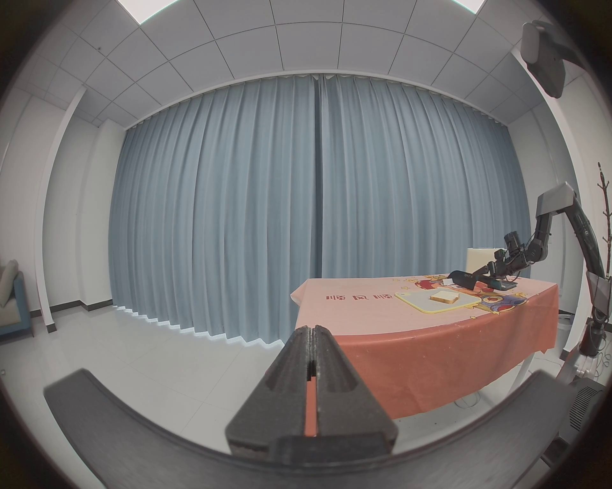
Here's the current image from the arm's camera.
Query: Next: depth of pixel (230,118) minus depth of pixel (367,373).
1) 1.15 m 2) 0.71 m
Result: 1) 1.15 m
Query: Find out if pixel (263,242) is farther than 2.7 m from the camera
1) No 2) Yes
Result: 1) No
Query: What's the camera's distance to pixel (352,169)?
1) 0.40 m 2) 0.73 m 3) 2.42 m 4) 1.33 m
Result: 4) 1.33 m
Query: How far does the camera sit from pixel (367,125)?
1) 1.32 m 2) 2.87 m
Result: 1) 1.32 m
